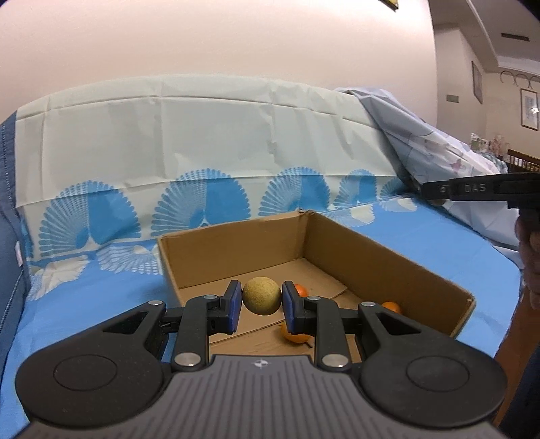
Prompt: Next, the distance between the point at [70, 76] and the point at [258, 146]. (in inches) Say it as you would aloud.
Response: Twenty-five inches.

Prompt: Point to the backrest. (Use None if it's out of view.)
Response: [202, 134]

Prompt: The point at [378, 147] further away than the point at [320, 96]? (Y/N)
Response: Y.

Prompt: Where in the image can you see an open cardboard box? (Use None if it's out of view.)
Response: [387, 263]

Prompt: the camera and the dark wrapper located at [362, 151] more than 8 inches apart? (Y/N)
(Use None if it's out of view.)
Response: None

